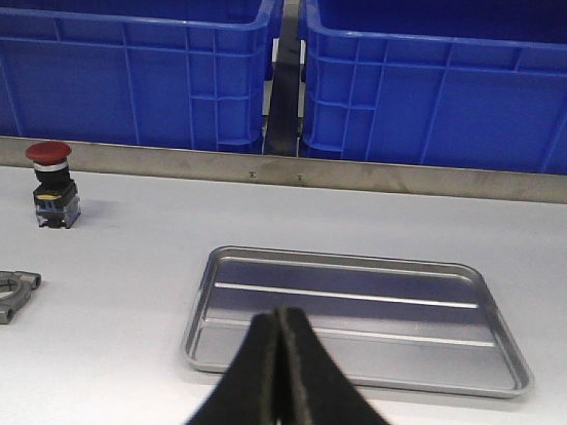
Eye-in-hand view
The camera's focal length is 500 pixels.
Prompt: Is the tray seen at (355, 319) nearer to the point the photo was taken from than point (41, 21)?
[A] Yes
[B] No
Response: [A] Yes

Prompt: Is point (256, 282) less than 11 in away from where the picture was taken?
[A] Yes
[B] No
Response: [B] No

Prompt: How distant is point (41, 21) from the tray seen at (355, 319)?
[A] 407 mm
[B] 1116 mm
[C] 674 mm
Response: [A] 407 mm

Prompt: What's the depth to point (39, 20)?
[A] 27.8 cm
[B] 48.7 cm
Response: [B] 48.7 cm

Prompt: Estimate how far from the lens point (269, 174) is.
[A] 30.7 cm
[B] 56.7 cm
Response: [B] 56.7 cm

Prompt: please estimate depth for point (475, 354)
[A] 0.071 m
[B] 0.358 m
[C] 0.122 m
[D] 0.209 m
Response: [B] 0.358 m

